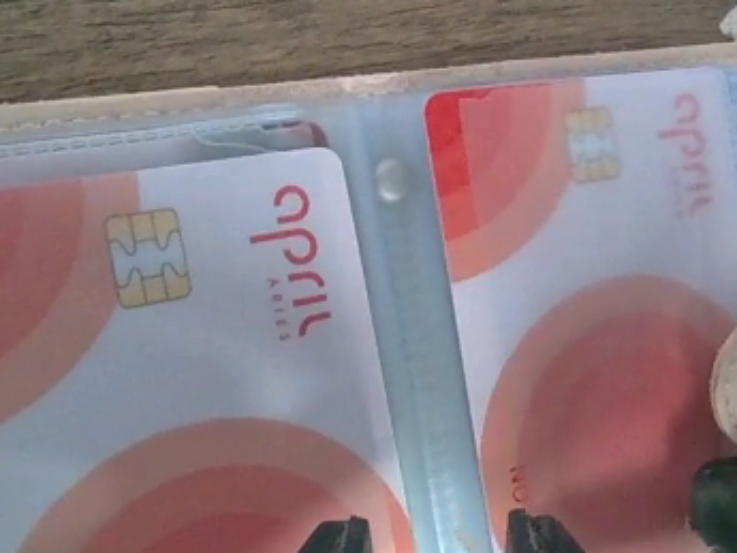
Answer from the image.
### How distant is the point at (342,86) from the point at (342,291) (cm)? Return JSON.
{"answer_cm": 3.1}

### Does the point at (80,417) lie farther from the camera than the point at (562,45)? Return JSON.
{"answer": false}

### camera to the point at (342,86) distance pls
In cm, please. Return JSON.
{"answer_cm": 12.2}

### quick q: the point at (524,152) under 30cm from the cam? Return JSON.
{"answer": true}

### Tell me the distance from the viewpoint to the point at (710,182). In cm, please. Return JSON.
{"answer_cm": 13.4}

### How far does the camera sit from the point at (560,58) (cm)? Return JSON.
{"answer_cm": 13.5}

